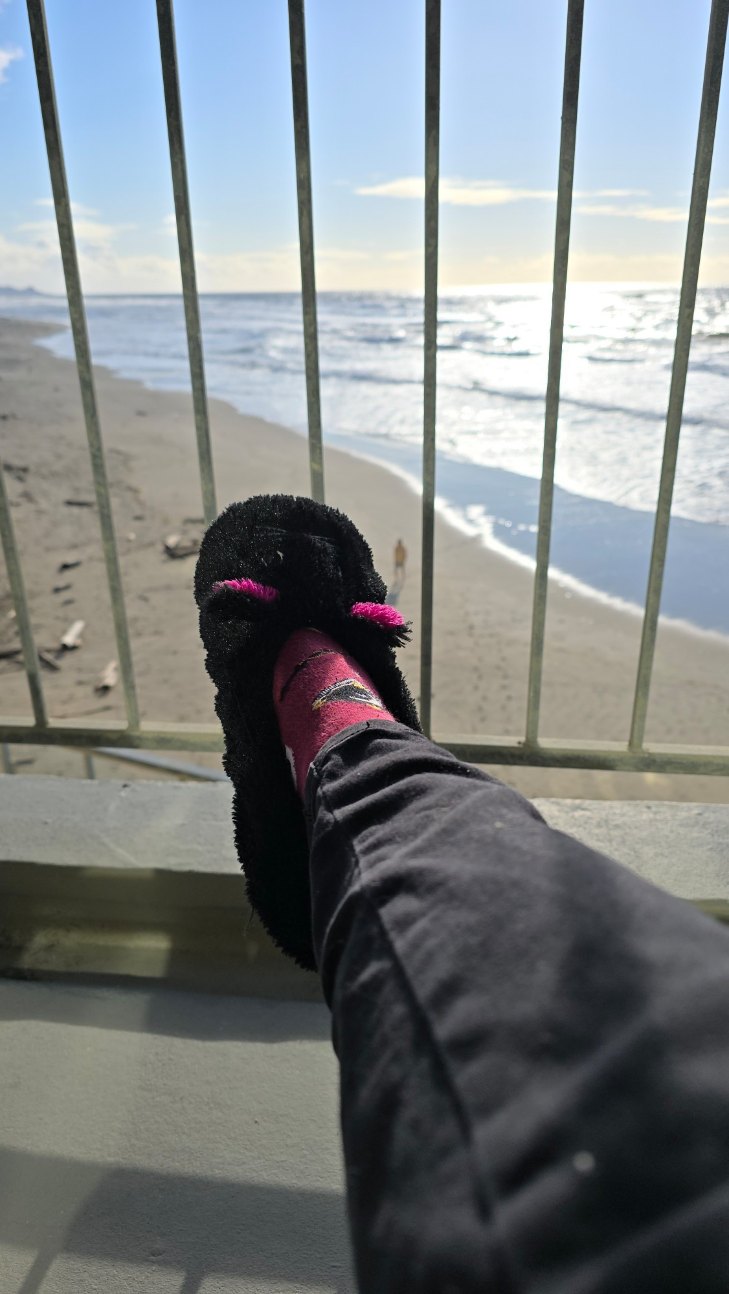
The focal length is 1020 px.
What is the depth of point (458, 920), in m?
0.327
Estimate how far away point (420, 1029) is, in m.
0.311
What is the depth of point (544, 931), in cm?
31.2
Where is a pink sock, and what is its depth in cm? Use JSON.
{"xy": [318, 696], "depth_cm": 51.2}
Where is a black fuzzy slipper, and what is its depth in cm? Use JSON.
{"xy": [245, 642], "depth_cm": 57.1}
